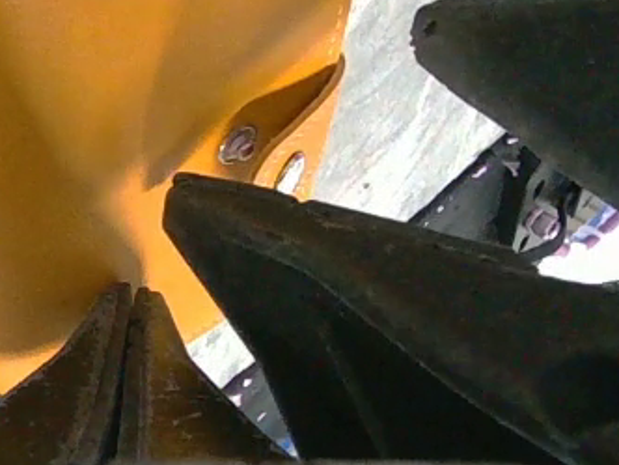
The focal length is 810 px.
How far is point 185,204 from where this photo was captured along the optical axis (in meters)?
0.118

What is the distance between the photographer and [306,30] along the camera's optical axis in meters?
0.139

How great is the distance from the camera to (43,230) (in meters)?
0.118

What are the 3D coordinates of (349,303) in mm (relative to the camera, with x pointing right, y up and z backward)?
(4, -8, -91)

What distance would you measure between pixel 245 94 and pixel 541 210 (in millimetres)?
232

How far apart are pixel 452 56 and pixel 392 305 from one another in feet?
0.275

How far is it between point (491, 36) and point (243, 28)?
4.6 centimetres

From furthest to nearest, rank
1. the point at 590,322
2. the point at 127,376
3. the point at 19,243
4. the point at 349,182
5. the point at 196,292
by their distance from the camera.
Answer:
the point at 349,182 → the point at 196,292 → the point at 19,243 → the point at 127,376 → the point at 590,322

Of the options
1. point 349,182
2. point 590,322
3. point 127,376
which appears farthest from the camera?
point 349,182

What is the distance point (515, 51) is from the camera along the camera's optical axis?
0.145m

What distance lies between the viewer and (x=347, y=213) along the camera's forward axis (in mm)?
101

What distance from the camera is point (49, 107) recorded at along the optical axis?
0.105 m

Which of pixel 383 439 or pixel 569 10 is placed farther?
pixel 569 10

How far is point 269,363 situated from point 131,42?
0.051m

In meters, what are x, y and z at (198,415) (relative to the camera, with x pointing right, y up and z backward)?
(-0.012, -0.020, -0.086)

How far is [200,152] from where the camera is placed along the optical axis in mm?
137

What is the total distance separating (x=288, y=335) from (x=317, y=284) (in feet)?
0.057

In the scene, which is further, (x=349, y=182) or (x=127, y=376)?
(x=349, y=182)

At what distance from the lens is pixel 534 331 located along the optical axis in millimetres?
73

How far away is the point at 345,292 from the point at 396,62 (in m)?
0.130

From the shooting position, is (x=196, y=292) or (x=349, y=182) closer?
(x=196, y=292)

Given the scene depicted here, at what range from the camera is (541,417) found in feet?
0.218

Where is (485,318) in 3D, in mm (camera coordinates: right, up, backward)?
(15, -8, -77)
